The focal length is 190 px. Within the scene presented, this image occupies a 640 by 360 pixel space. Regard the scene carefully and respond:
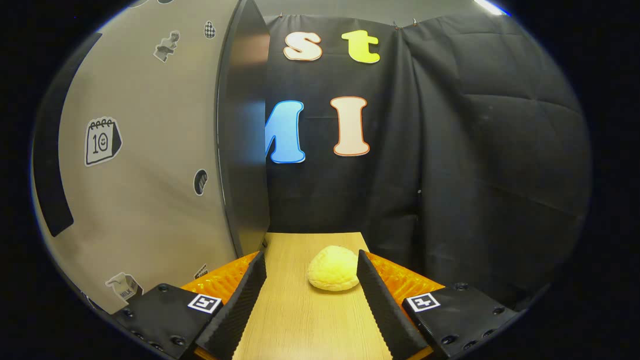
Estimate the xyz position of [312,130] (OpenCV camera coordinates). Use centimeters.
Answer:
(-3.0, -24.1, 78.7)

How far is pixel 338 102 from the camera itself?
0.774 metres

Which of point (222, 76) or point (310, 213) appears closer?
point (222, 76)

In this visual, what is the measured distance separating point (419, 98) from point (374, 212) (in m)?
0.656

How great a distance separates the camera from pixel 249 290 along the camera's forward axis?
0.089m

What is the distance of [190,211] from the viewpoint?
0.220 m

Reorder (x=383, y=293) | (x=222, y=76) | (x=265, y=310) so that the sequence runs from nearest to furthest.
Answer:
(x=383, y=293), (x=222, y=76), (x=265, y=310)

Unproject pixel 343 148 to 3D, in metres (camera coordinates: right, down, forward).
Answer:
(0.107, -0.158, 0.817)

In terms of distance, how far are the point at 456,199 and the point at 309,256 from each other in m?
0.607

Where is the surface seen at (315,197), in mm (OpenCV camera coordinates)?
(-22, 94, 856)

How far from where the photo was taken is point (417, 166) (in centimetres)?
75.6

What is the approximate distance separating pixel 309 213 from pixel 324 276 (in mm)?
451

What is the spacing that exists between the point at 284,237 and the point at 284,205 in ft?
0.554

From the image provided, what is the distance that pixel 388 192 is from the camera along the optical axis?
33.17 inches

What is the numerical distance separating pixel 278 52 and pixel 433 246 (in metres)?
1.200

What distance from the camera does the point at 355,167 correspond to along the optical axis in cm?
83.8

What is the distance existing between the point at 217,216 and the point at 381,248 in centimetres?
84.3

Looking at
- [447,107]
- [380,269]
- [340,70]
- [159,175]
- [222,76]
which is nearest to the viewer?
[380,269]

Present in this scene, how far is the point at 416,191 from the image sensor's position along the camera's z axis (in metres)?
0.782

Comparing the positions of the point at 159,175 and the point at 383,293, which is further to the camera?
the point at 159,175

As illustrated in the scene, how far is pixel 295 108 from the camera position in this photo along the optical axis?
746mm

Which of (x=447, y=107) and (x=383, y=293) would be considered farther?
(x=447, y=107)

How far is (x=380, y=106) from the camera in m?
0.784
